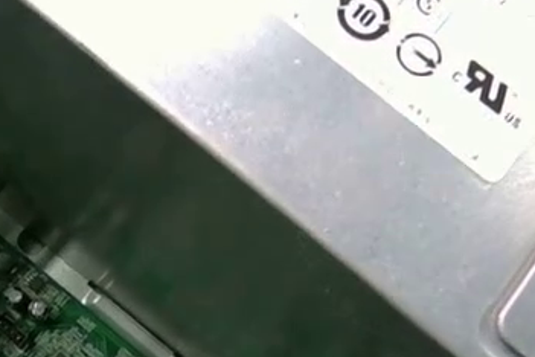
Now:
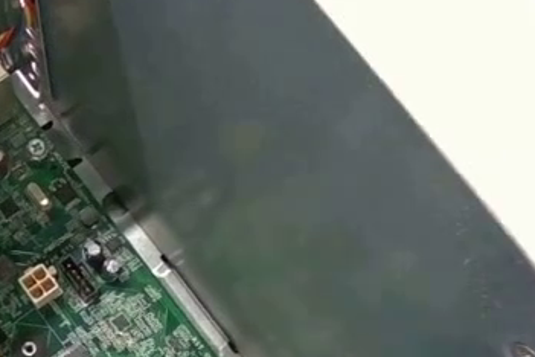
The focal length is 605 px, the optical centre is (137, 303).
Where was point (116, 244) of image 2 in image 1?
[39, 283]
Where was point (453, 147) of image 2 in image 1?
[277, 191]
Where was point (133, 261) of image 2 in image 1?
[60, 296]
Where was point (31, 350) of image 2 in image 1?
out of view
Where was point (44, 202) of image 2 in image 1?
out of view
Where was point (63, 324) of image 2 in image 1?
out of view
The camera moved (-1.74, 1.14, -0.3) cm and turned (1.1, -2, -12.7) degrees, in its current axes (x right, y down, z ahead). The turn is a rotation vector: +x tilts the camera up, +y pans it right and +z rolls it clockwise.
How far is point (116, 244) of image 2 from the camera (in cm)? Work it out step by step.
Same point in image 1: (39, 283)
Lens distortion: small
Corrected for the turn = (39, 283) rotated by (-1.1, 2, 12.7) degrees = (66, 276)
Parallax in x = 66 - 116 = -50 px
Pixels from centre = 66 - 137 = -71 px
Depth = (focal length × move right - pixels from centre × move ahead) / parallax = (605 × (-1.74) - (-71) × (-0.3)) / (-50) = (-1052.7 - 21.3) / (-50) = -1074 / (-50) = 21.5 cm
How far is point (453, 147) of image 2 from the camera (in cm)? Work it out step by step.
Same point in image 1: (277, 191)
Lens distortion: small
Corrected for the turn = (277, 191) rotated by (-1.1, 2, 12.7) degrees = (319, 238)
Parallax in x = 319 - 453 = -134 px
Pixels from centre = 319 - 137 = 182 px
Depth = (focal length × move right - pixels from centre × move ahead) / parallax = (605 × (-1.74) - 182 × (-0.3)) / (-134) = (-1052.7 - (-54.6)) / (-134) = -998.1 / (-134) = 7.4 cm
